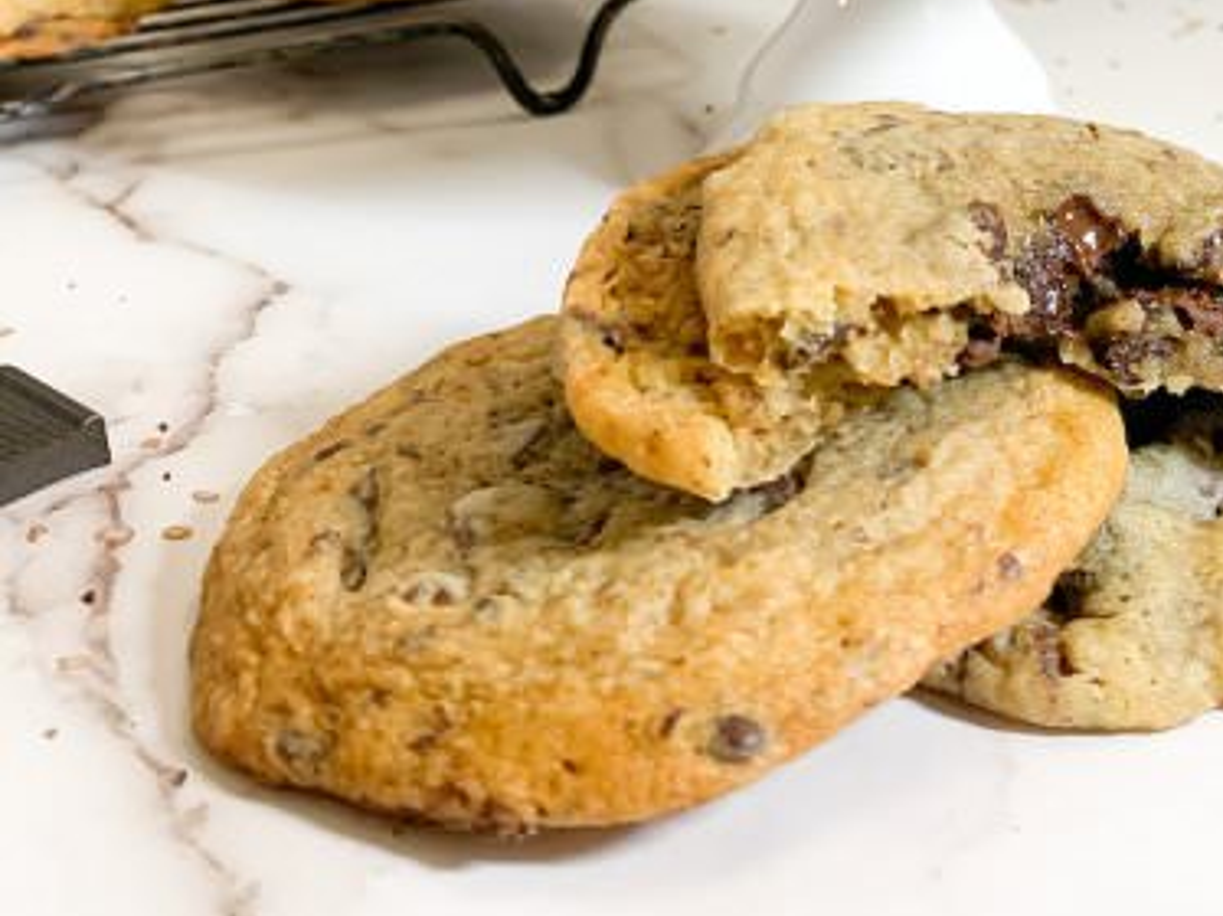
Operator: length the chocolate chunk cookie located at [613, 590] please
Tell me briefly.
Robot: It's 92 mm long.
